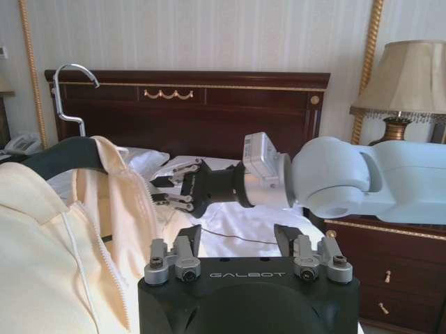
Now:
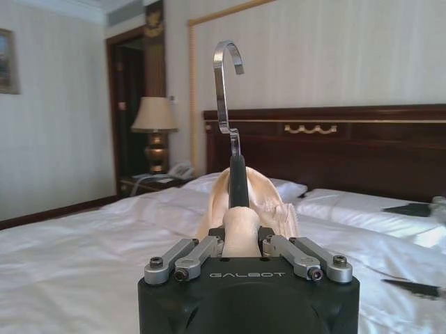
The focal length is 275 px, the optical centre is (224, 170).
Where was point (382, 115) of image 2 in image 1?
[233, 81]
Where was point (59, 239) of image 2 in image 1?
out of view
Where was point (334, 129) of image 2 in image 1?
[192, 94]
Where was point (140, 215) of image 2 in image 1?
out of view
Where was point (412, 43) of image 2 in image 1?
[256, 11]
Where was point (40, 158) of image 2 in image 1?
out of view
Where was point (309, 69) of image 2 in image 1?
[164, 29]
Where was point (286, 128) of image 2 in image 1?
[146, 93]
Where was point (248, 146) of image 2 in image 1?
[105, 113]
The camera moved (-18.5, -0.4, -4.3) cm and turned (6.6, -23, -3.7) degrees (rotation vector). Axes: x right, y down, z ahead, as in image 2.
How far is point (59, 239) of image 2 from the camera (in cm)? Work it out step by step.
In image 1: out of view, so can't triangulate
Depth ≈ 119.7 cm
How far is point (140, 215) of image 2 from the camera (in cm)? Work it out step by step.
In image 1: out of view, so can't triangulate
Depth ≈ 148.7 cm
